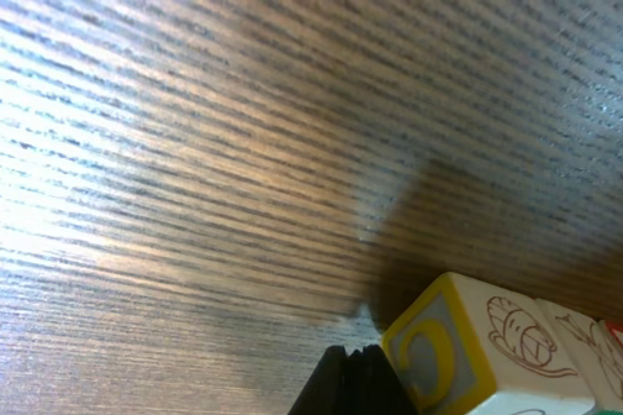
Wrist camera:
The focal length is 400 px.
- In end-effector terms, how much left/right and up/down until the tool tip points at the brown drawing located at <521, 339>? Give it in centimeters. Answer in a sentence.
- I'd say 3.6 cm right and 1.1 cm up.
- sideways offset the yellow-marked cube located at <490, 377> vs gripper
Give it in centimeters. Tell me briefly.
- Approximately 2.5 cm right.
